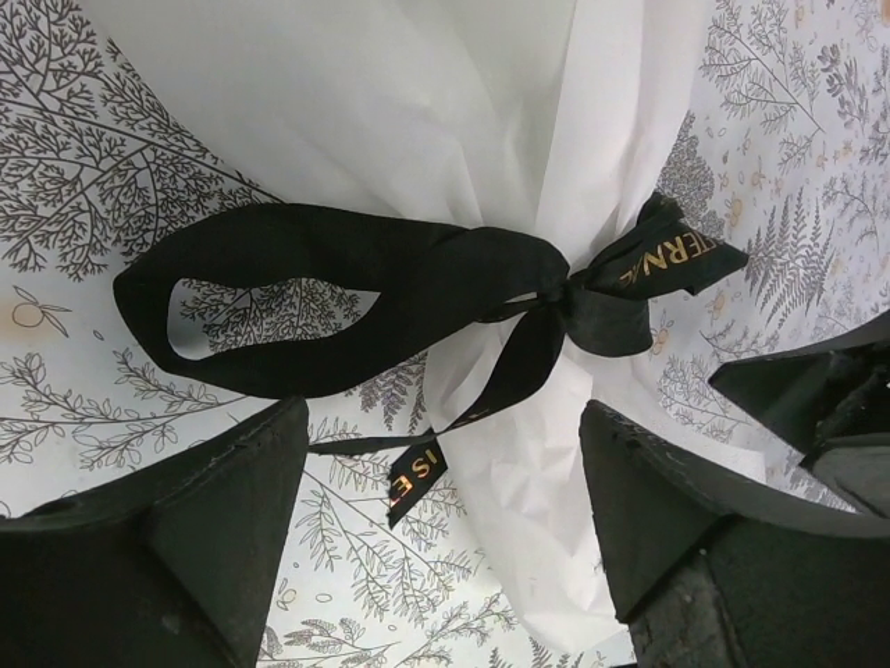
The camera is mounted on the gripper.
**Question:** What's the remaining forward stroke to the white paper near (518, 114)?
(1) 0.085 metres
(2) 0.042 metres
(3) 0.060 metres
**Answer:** 3

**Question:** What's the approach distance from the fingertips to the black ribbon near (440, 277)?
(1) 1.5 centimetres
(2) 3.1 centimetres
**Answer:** 2

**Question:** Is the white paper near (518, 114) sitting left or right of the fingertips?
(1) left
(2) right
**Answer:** 2

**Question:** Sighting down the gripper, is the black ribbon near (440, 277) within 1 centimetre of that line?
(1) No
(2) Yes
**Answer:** 1

